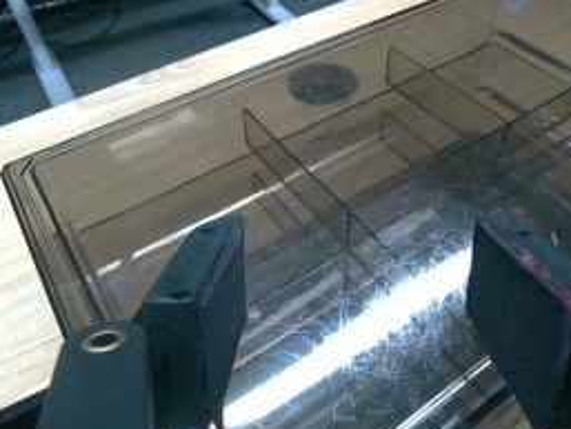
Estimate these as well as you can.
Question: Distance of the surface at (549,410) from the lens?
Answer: ~7.0 centimeters

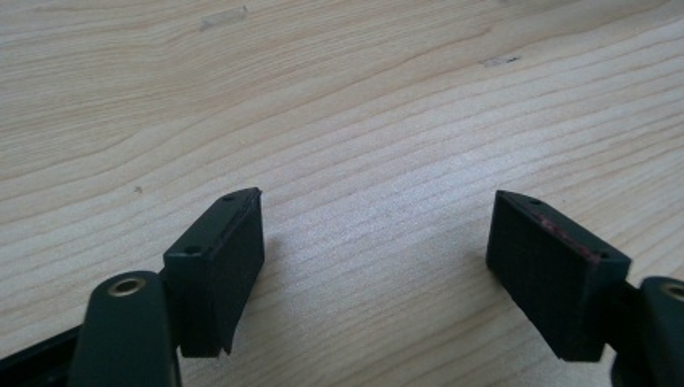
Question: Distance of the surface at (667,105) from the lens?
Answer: ~13.6 centimeters

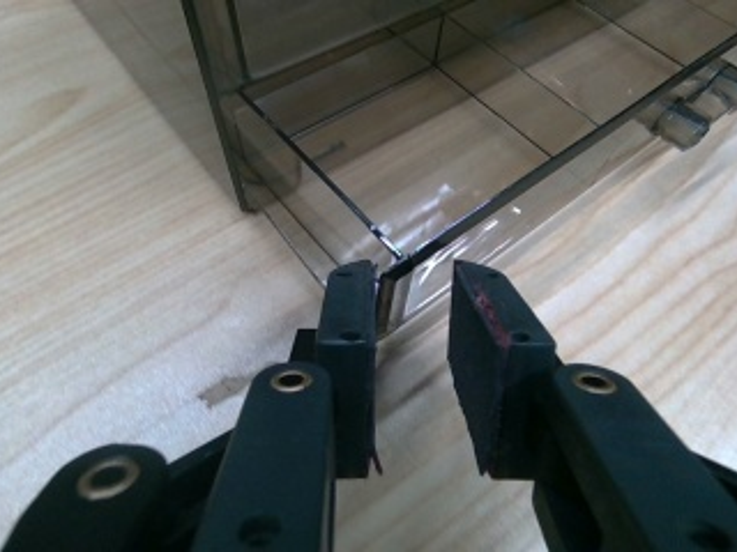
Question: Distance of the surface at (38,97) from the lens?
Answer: ~15.5 centimeters

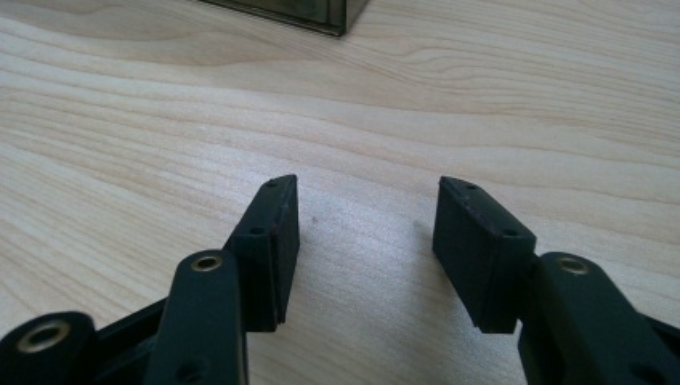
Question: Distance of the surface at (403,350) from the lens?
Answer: ~9.4 centimeters

